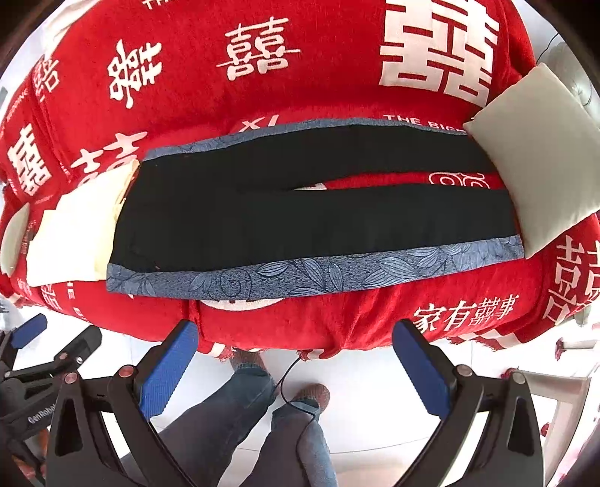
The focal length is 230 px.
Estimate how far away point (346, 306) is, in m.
0.326
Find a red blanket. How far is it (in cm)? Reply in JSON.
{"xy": [198, 81], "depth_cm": 40.0}
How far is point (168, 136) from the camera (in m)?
0.517
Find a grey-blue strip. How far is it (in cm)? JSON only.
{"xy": [311, 276], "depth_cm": 32.6}
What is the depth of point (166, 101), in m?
0.429
